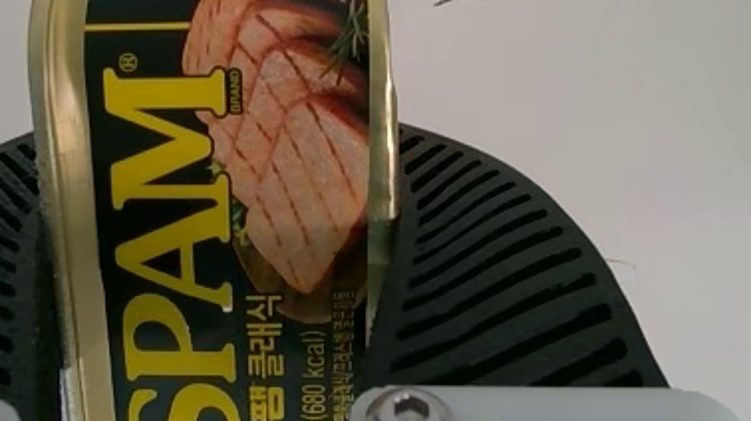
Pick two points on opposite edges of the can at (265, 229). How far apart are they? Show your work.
Physical size: about 4.6 cm
Opposite edges: (52, 243), (391, 222)
Apparent size = sqrt((391 - 52)^2 + (243 - 222)^2) = 340 px
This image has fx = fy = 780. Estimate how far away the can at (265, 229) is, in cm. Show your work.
Depth = focal length * physical size / apparent size = 780 * 4.6 / 340 = 10.6 cm
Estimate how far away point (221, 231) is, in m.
0.105
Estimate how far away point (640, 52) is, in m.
0.318
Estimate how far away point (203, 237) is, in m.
0.106
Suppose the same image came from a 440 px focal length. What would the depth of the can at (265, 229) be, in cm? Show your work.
Depth = focal length * physical size / apparent size = 440 * 4.6 / 340 = 6.0 cm
